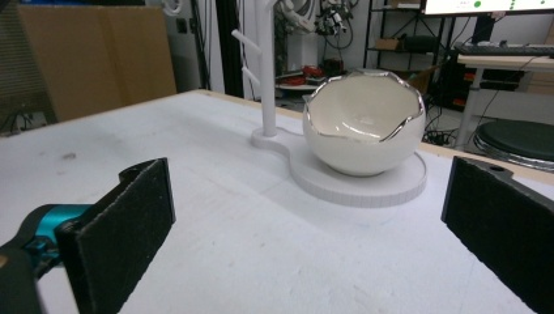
| estimated depth of the eggshell bowl | 36.0 cm |
| the eggshell bowl width | 12.1 cm |
